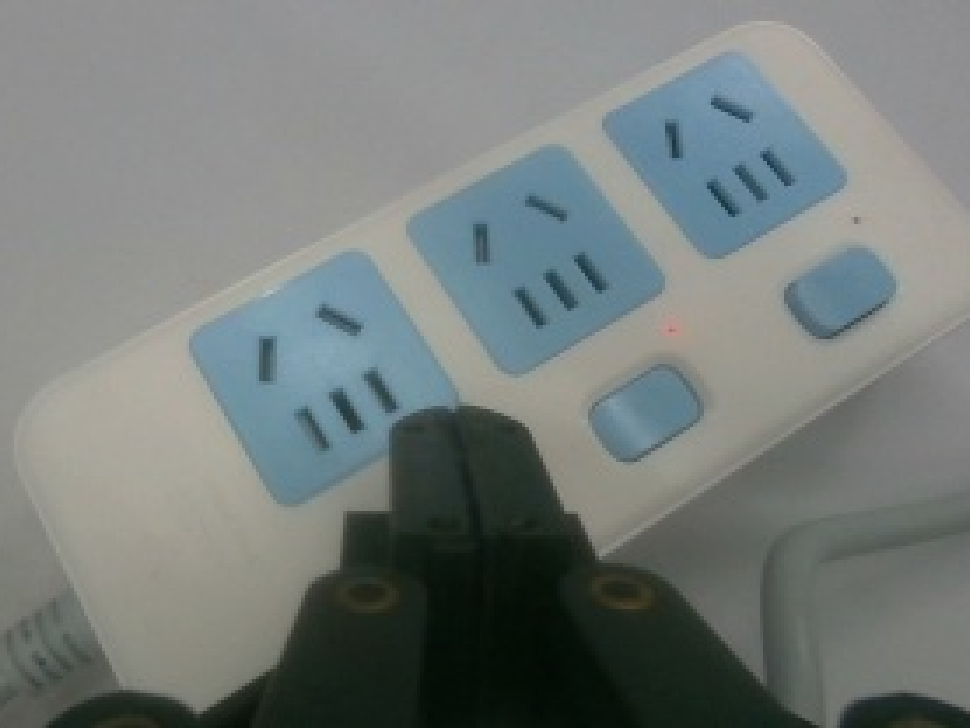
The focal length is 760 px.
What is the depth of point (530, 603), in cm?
7.8
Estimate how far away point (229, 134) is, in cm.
17.1
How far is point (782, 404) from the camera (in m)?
0.126
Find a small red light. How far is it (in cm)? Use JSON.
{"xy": [670, 327], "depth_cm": 12.9}
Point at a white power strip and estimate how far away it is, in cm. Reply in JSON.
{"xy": [765, 225], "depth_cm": 13.4}
